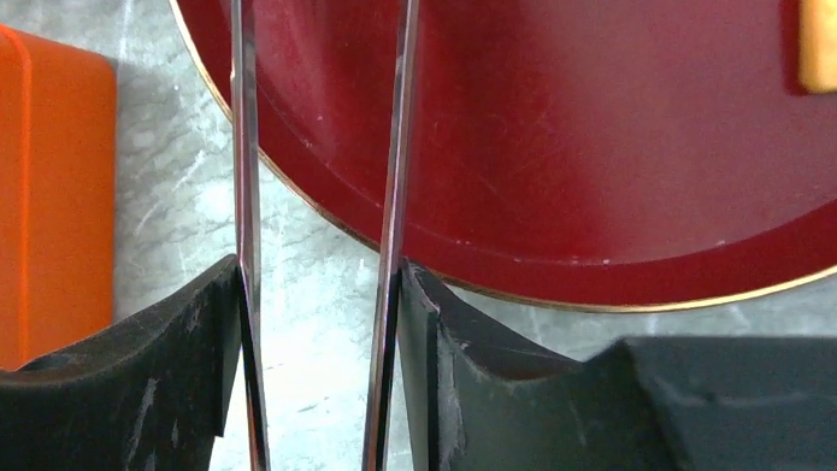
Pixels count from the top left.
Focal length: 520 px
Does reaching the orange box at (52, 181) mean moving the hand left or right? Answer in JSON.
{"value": "left"}

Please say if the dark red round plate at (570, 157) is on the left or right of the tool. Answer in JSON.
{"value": "right"}

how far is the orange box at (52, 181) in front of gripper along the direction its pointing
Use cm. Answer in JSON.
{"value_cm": 4.0}

